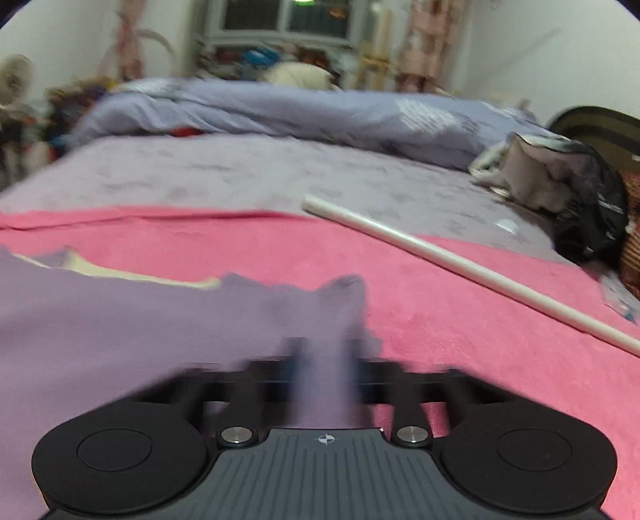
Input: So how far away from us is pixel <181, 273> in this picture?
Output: about 24.1 centimeters
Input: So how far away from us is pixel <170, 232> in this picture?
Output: about 30.1 centimeters
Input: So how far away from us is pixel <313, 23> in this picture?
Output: about 213.1 centimeters
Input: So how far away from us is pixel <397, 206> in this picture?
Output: about 48.0 centimeters
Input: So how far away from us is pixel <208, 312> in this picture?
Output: about 16.6 centimeters
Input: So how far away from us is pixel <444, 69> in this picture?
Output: about 178.0 centimeters
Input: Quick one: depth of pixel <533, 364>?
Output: about 19.6 centimeters
